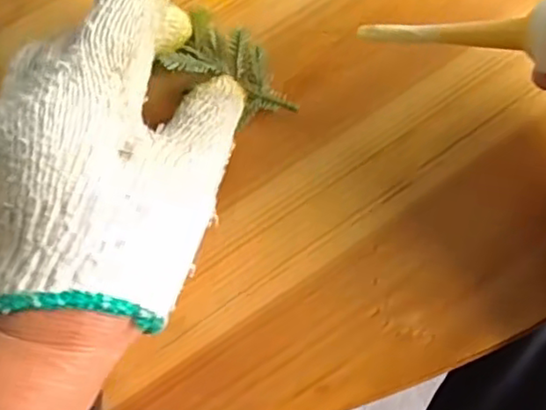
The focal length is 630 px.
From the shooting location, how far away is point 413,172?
0.30 metres

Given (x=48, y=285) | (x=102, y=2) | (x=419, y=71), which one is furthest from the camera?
(x=419, y=71)

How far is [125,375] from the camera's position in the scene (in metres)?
0.30

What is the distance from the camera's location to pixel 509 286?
0.903 feet

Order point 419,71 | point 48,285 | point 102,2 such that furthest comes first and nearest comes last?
1. point 419,71
2. point 102,2
3. point 48,285

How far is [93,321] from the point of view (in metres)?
0.25

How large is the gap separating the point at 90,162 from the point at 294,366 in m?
0.12

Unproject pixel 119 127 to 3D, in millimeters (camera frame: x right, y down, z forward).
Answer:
(-57, -30, 260)

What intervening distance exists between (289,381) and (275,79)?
0.480 ft

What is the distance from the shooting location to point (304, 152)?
1.026 feet

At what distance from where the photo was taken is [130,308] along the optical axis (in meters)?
0.25

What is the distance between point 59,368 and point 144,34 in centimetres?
13.3

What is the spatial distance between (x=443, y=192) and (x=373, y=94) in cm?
6.2

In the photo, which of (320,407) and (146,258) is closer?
(146,258)

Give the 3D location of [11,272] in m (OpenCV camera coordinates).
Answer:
(-0.091, 0.024, 0.253)

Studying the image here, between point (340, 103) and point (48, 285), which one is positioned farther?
point (340, 103)

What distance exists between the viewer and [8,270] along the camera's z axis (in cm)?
25.4

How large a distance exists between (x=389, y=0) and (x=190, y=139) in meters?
0.13

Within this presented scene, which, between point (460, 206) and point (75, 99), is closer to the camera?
point (75, 99)

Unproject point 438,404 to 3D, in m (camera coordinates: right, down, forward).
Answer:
(0.132, 0.159, 0.487)

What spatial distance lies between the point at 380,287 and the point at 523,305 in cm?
6.7

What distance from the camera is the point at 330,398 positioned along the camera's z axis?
0.926 feet

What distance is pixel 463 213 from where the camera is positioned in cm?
28.9
